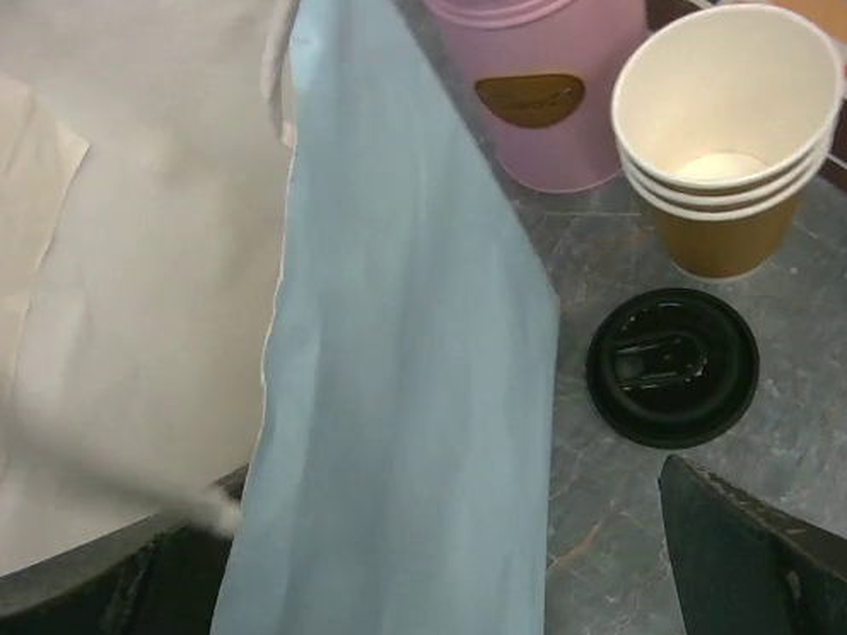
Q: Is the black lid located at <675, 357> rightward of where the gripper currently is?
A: yes
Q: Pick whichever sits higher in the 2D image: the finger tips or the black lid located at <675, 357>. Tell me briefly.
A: The black lid located at <675, 357> is higher in the 2D image.
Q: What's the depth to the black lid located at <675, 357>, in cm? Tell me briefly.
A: Estimated at 34.7 cm.
